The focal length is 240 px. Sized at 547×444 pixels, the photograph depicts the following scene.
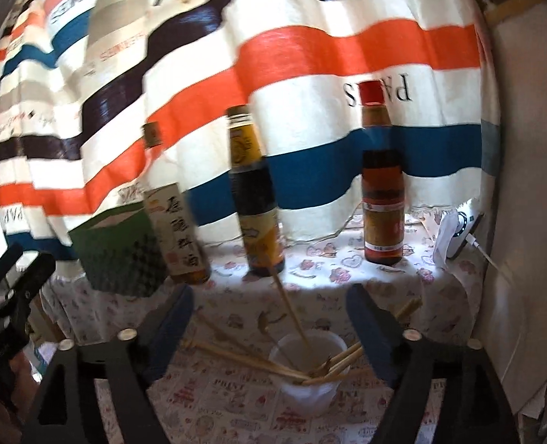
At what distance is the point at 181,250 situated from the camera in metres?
0.334

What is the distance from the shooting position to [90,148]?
319 millimetres

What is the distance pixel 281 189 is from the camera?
10.67 inches

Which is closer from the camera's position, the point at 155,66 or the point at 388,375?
the point at 388,375

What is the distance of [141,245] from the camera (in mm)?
331

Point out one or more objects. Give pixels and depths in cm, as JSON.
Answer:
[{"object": "translucent white cup", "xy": [307, 373], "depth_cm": 24.4}, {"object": "red-capped bottle", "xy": [383, 186], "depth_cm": 28.6}, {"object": "dark sauce bottle", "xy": [257, 194], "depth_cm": 30.9}]

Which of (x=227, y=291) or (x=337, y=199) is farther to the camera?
(x=227, y=291)

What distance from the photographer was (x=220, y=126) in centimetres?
30.8

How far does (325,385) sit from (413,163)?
0.279m

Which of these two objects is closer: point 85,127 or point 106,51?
point 106,51

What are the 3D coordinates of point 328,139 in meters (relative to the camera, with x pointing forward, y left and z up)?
(0.241, -0.060, 0.089)

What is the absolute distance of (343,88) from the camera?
268 millimetres

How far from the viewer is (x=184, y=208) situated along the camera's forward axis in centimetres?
31.7

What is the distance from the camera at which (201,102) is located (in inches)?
11.47

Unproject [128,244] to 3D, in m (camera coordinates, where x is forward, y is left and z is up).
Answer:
(0.304, 0.214, -0.034)

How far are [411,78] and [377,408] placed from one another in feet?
1.385

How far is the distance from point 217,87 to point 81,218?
0.411 metres

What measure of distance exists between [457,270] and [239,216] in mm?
325
